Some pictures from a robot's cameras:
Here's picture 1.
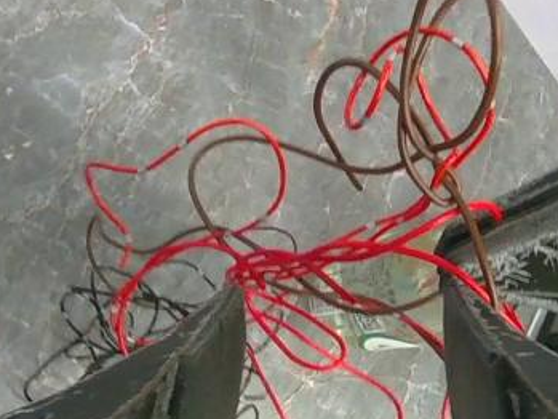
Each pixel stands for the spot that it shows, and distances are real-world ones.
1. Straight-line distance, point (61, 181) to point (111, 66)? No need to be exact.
I get 3 inches.
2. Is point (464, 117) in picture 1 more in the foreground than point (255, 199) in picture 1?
no
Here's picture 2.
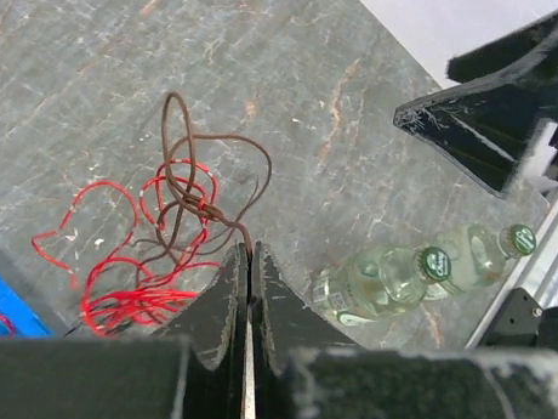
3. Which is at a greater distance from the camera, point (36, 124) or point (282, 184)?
Farther: point (282, 184)
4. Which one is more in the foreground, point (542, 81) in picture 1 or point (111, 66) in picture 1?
It's point (111, 66) in picture 1.
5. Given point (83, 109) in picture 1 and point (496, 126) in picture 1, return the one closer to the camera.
Point (83, 109) in picture 1.
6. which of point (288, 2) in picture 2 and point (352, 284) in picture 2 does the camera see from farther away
The more distant is point (288, 2) in picture 2.
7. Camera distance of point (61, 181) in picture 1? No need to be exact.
13 inches from the camera.
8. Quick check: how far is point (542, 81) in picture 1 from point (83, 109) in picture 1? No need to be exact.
17 inches or so.
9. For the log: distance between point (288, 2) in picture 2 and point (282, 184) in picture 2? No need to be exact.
Around 11 inches.
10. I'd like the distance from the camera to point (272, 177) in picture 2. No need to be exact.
The camera is 21 inches from point (272, 177) in picture 2.
